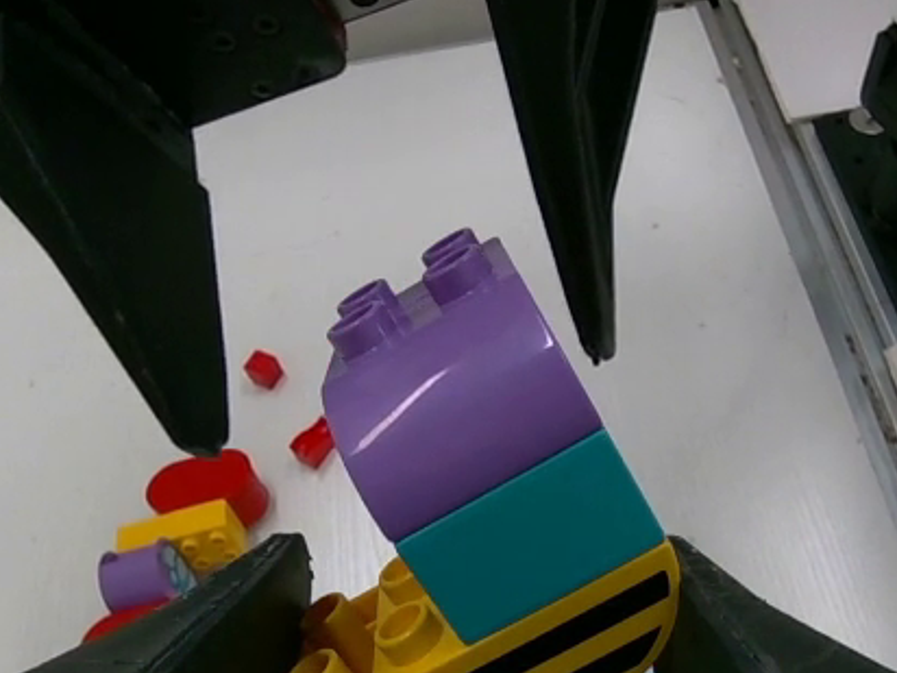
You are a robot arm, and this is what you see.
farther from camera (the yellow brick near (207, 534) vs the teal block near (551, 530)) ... yellow brick
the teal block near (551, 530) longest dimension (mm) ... 31
